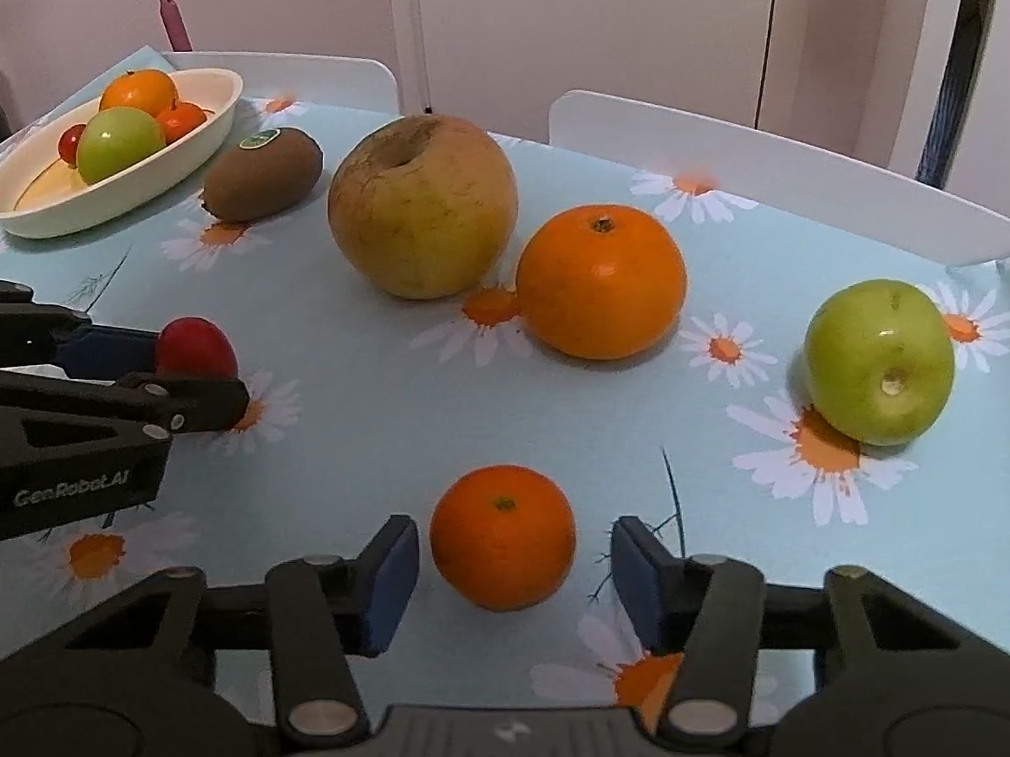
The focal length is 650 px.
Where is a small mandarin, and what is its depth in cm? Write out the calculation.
Pixel: (504, 536)
Edges: (502, 465), (502, 611)
Span in the image = 611 − 465 = 146 px
Real span ≈ 3.2 cm
Depth = focal length × real span / span in the image = 650 × 3.2 / 146 = 14.2 cm
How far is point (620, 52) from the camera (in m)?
1.123
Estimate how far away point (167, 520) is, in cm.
18.4
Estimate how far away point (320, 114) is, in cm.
38.5
